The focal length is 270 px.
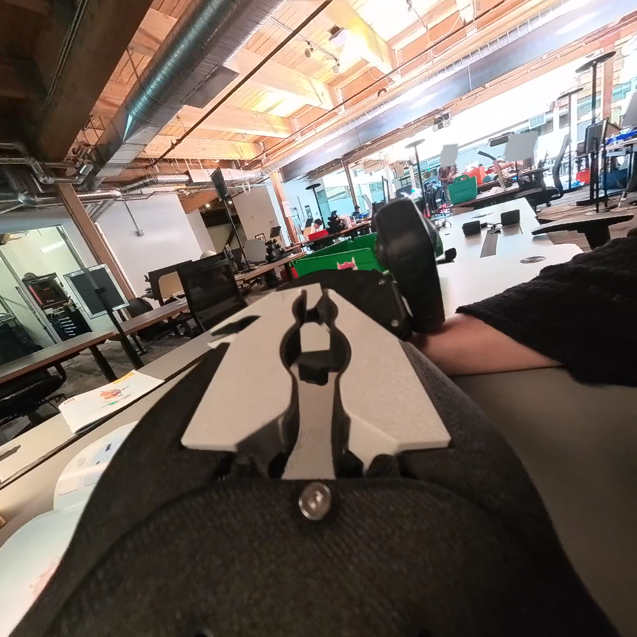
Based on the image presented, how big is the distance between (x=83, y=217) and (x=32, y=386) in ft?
10.305

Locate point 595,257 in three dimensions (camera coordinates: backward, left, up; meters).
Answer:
(-0.216, -0.224, 0.049)

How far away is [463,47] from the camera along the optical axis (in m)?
4.206

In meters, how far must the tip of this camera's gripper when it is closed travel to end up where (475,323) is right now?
0.164

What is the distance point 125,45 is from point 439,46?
16.279ft

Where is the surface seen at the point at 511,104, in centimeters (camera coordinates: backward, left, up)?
(-473.4, -342.3, 379.9)

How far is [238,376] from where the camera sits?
0.081m

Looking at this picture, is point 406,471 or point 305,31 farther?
point 305,31

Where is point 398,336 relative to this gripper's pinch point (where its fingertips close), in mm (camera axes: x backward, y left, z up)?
(-52, -61, -29)

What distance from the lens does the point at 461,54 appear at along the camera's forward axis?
4243 millimetres

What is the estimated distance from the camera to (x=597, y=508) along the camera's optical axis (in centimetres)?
12.9

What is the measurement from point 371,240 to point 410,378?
0.692 meters

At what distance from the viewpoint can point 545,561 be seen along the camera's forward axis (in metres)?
0.046

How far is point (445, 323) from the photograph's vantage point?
247 millimetres

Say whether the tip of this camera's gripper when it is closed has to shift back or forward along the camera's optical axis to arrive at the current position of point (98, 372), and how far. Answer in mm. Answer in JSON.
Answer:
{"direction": "forward", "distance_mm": 3699}

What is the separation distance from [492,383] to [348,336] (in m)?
0.192

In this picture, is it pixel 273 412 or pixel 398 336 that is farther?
pixel 398 336

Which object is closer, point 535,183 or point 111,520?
point 111,520

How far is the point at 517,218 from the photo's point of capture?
1285mm

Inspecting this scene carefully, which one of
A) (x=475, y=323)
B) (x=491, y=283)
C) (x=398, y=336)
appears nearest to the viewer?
(x=398, y=336)

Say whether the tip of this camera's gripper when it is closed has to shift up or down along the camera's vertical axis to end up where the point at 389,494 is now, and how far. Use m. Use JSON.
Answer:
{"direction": "down", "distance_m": 0.049}

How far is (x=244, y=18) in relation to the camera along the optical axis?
2108mm

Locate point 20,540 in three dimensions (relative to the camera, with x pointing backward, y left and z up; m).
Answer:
(-0.204, 0.227, -0.169)

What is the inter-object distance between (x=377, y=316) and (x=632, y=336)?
0.169 metres

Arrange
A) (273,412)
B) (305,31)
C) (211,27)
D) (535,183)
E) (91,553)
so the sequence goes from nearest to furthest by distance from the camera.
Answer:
(91,553) < (273,412) < (211,27) < (535,183) < (305,31)

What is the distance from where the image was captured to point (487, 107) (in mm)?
4900

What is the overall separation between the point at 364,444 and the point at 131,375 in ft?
2.024
